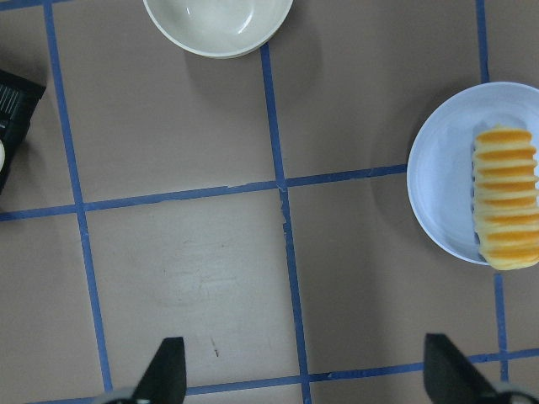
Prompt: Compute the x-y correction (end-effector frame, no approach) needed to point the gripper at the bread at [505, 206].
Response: right by 22.6 cm, up by 2.7 cm

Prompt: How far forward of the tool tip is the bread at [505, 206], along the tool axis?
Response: 24.7 cm

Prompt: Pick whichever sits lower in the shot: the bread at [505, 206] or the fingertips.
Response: the fingertips

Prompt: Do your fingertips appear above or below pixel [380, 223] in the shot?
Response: below

